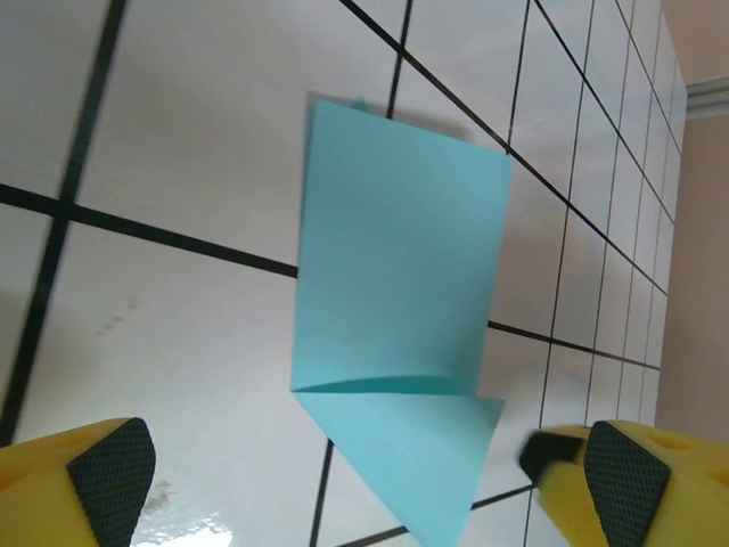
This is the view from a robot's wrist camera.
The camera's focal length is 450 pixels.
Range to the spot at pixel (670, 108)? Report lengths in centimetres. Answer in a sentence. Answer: The depth is 56.7 centimeters.
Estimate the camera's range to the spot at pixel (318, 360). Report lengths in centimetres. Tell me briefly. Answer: Approximately 16.1 centimeters.
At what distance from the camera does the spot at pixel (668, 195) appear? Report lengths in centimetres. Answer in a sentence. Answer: Its depth is about 58.0 centimeters.
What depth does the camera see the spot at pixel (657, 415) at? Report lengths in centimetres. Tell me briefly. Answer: Maybe 64.7 centimeters.
